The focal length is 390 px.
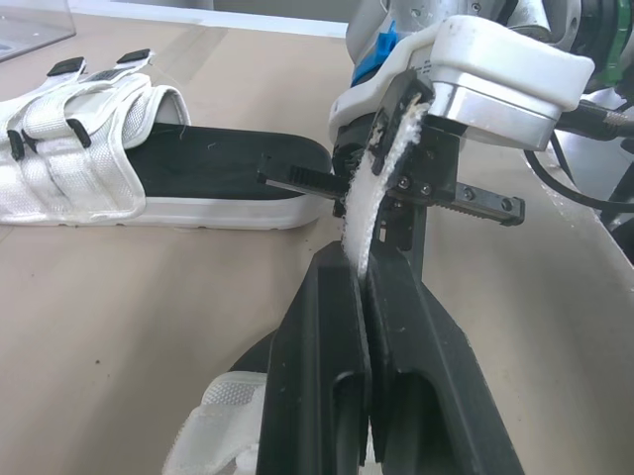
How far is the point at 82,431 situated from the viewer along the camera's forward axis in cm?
15.3

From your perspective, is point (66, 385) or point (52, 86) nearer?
point (66, 385)

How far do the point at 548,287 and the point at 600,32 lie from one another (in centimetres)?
14.7

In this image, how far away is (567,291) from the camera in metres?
0.241

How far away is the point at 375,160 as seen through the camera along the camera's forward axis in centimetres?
8.2

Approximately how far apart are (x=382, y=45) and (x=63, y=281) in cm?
20.6

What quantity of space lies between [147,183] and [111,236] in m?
0.040

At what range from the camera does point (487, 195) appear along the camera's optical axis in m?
0.163

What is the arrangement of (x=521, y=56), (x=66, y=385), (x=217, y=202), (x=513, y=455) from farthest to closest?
(x=217, y=202) > (x=66, y=385) > (x=521, y=56) > (x=513, y=455)

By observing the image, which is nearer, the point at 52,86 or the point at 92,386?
the point at 92,386

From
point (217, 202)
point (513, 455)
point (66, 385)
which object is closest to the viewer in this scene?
point (513, 455)

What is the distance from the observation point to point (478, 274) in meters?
0.245

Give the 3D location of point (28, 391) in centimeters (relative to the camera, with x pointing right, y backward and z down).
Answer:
(-12.5, -16.3, 6.7)

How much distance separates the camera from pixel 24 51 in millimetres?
459

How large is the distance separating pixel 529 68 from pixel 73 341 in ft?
0.697

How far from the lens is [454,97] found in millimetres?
108

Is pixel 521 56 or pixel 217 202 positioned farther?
pixel 217 202

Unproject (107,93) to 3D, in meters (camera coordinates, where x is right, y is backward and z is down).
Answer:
(-0.126, -0.228, -0.084)

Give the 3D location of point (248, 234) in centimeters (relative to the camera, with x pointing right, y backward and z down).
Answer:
(-4.6, -24.6, -0.1)

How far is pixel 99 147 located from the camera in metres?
0.210

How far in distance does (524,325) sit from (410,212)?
0.113 m

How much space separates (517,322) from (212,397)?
17.1 centimetres

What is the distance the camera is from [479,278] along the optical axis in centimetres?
24.3
